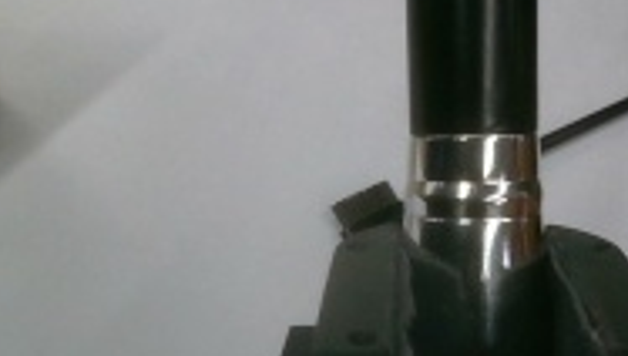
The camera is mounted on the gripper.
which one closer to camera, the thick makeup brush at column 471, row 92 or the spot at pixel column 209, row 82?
The thick makeup brush at column 471, row 92
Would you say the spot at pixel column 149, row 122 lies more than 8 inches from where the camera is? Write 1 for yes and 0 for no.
1
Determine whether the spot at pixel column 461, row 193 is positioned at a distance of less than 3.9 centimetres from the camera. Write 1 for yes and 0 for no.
0
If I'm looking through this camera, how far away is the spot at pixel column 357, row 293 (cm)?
About 8.3 centimetres
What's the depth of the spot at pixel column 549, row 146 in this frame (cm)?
About 27.3 centimetres
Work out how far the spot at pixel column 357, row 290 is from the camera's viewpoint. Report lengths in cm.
About 8.4 centimetres
